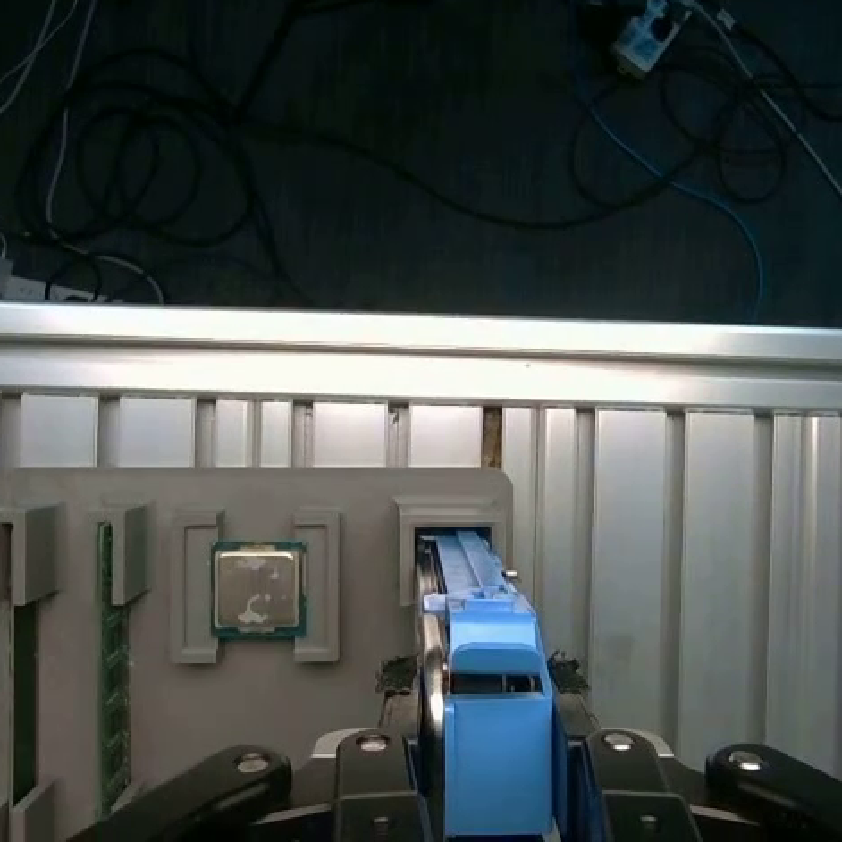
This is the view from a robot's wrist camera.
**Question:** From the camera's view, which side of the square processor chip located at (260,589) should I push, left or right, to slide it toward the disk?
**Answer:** Left.

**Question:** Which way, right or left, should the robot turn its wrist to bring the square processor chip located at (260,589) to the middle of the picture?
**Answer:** Left.

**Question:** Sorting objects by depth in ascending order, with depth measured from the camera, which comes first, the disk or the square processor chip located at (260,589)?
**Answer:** The disk.

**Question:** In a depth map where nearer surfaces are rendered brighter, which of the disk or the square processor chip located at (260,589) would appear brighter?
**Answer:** The disk.

